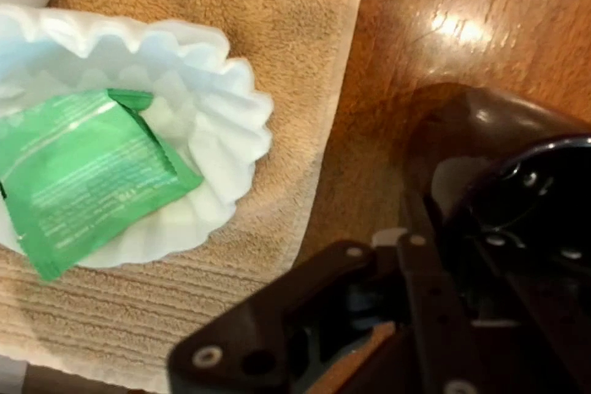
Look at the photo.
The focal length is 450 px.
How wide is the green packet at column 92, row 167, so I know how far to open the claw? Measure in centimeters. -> 8.3 cm.
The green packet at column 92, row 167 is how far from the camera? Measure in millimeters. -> 222 mm.
